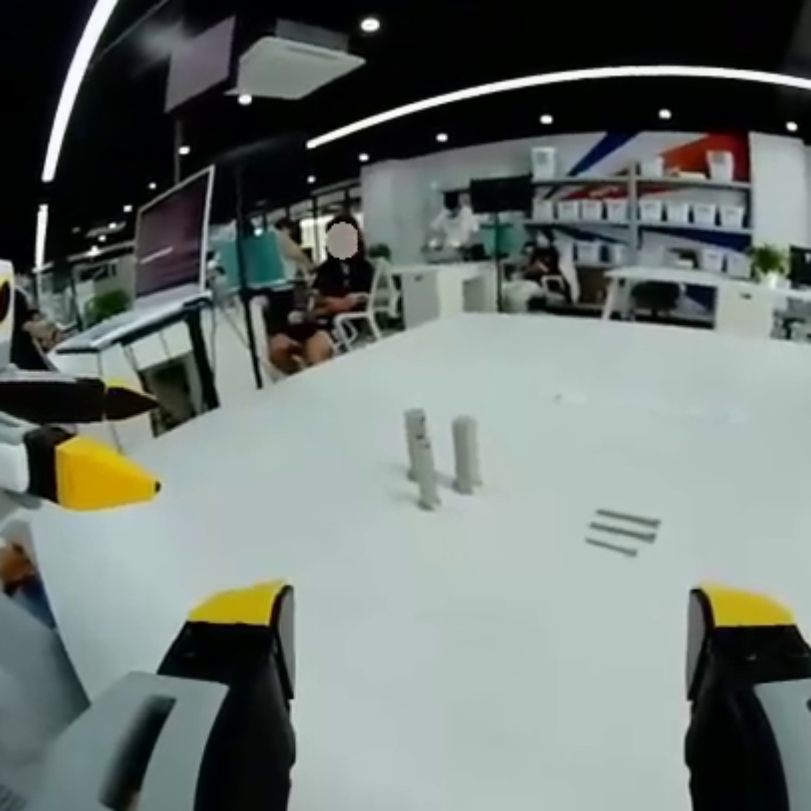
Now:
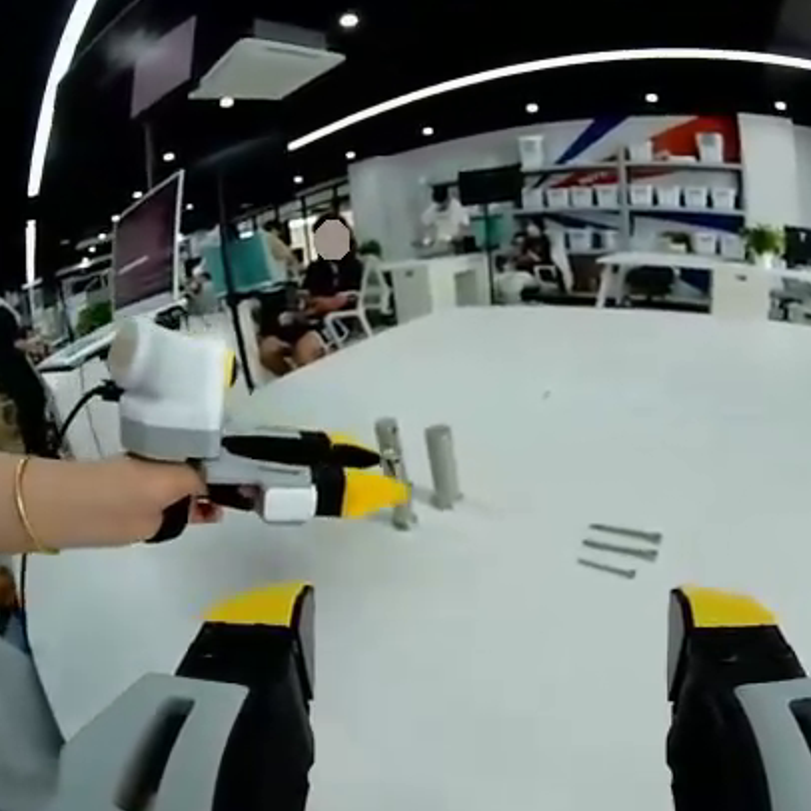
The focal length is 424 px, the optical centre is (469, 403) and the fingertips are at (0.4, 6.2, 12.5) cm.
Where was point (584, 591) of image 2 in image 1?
[591, 570]
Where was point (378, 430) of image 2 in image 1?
[407, 419]
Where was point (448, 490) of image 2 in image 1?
[469, 477]
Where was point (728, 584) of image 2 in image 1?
[738, 578]
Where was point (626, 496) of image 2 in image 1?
[629, 488]
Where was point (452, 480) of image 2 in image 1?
[473, 468]
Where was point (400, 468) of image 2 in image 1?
[428, 454]
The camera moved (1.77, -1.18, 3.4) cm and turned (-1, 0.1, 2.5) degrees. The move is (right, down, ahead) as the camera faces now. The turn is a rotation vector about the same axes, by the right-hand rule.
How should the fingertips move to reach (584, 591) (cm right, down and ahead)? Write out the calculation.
Same point in image 1: (591, 570)
Lens distortion: too large to triangulate
Estimated depth ~ 23.1 cm
Right of the camera ~ 6.9 cm
Down from the camera ~ 11.3 cm
Offset = (right, down, depth) - fingertips = (6.9, 11.3, 23.1) - (0.4, 6.2, 12.5) = (6.5, 5.1, 10.6) cm
Would closing now pinch that exact spot? no
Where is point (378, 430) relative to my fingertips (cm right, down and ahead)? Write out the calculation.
Same point in image 1: (407, 419)
Lens distortion: small
Without the rotation = (407, 419) rotated by (1, -0.1, -2.5) degrees = (407, 414)
Parallax in x = 407 - 378 = 29 px
Pixels from centre = 407 - 469 = -62 px
Depth = (focal length * move right - pixels from centre * move ahead) / parallax = (424 * 1.77 - (-62) * 3.4) / 29 = (750.48 - (-210.8)) / 29 = 961.28 / 29 = 33.1 cm
Right of the camera ~ -7.3 cm
Down from the camera ~ 2.1 cm
Offset = (right, down, depth) - fingertips = (-7.3, 2.1, 33.1) - (0.4, 6.2, 12.5) = (-7.7, -4.1, 20.6) cm
Would closing now pinch that exact spot? no
